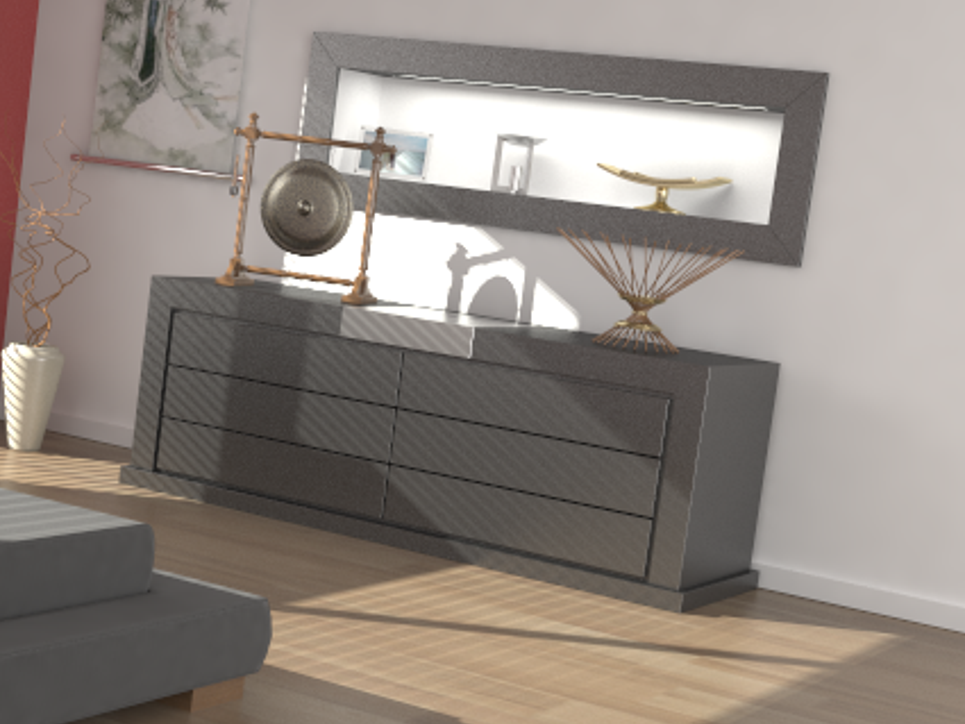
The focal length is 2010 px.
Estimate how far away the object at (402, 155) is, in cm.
608.3
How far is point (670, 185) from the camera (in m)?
5.586
